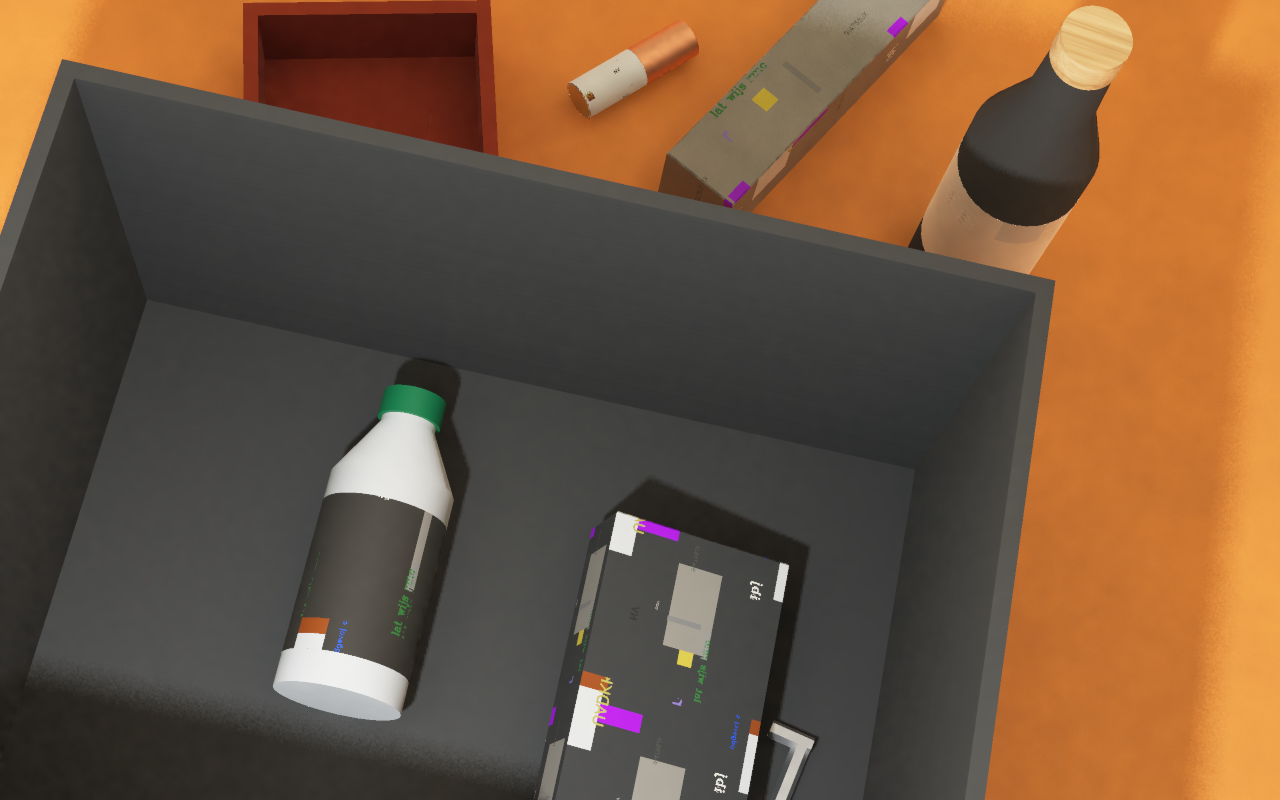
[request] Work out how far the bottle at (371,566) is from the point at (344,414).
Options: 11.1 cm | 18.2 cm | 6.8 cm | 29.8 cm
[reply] 11.1 cm
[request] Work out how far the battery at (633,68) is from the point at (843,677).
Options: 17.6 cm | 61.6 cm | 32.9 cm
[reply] 32.9 cm
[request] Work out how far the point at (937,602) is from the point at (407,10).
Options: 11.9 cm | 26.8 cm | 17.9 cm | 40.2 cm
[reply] 40.2 cm
